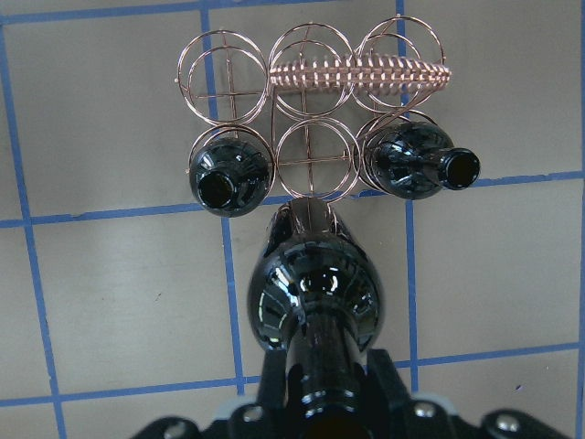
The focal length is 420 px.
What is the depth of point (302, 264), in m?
0.20
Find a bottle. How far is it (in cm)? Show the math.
Location: (413, 160)
Endpoints: (421, 122), (421, 198)
Apparent size = 198 - 122 = 76 px
Real size ~ 6.8 cm
Distance from the camera = focal length * real size / apparent size = 420 * 6.8 / 76 = 37.6 cm
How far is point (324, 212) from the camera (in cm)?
27.9
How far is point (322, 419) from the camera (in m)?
0.12
